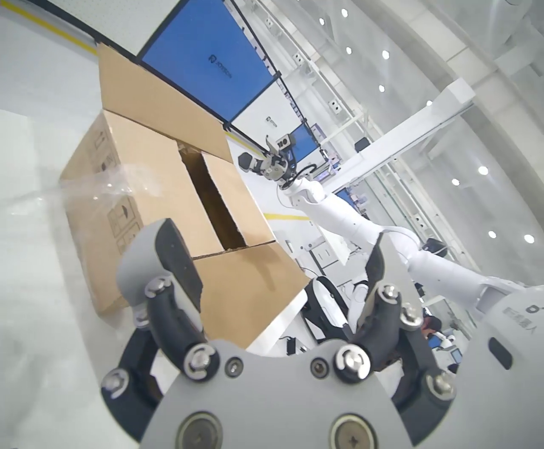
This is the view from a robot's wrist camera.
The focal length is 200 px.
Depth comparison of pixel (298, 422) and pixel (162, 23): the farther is pixel (162, 23).
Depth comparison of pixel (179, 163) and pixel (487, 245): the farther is pixel (487, 245).
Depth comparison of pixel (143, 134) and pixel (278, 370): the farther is pixel (143, 134).
